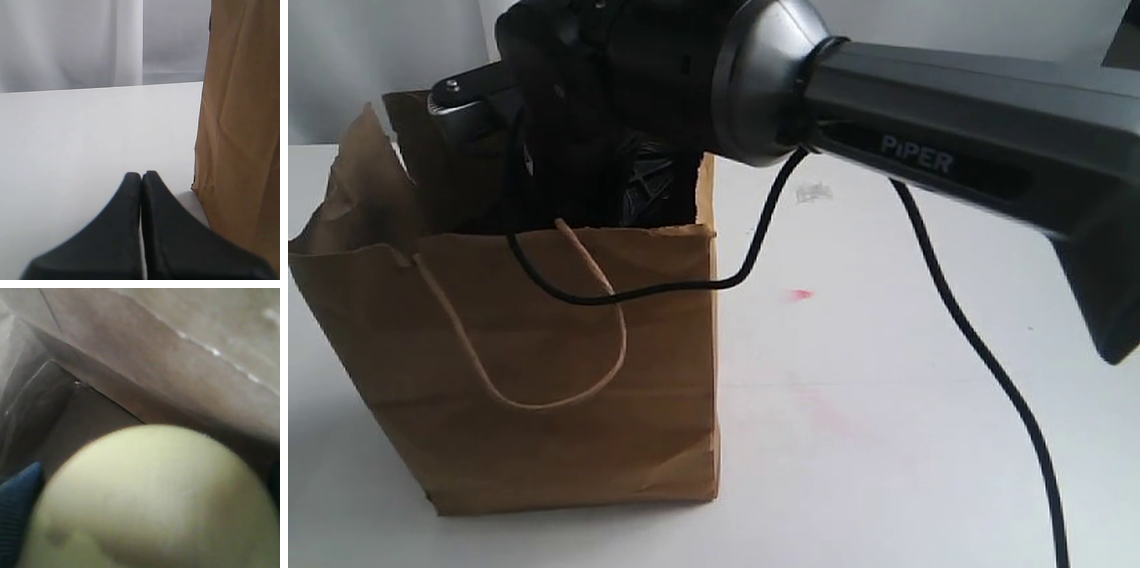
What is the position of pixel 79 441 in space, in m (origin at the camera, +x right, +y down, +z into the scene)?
(-0.056, 0.012, 0.272)

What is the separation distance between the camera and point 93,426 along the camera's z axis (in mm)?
273

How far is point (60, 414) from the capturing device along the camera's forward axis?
0.897 ft

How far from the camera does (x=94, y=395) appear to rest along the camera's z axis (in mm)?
275

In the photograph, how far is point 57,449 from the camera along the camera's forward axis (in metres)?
0.273

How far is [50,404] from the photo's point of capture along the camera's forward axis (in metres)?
0.251

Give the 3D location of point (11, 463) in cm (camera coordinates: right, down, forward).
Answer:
(-10.9, 3.0, 25.2)

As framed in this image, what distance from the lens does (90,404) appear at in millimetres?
275

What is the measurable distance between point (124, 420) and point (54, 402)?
64mm

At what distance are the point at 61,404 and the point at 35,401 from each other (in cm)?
4.2

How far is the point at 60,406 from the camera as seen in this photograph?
26.7 cm

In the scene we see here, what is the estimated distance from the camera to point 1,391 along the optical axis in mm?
182

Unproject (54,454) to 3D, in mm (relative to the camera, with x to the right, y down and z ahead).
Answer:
(-79, 24, 272)

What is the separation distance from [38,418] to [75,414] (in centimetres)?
3.7

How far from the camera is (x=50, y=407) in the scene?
25.2 cm
